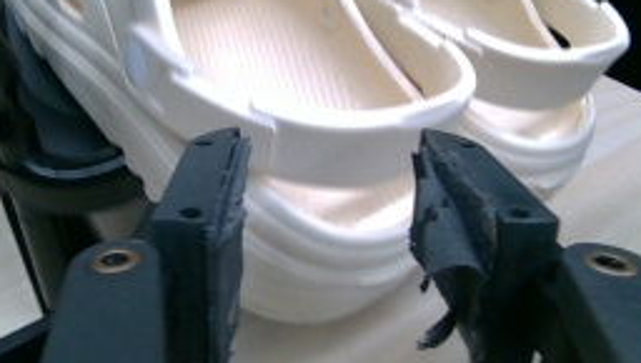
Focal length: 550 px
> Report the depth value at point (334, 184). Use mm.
Roughly 149 mm.
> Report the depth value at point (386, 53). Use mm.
Roughly 196 mm.
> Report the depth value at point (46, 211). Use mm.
Roughly 222 mm.
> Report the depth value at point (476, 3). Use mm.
Roughly 242 mm.
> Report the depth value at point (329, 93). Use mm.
Roughly 201 mm.
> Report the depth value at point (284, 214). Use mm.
Roughly 149 mm.
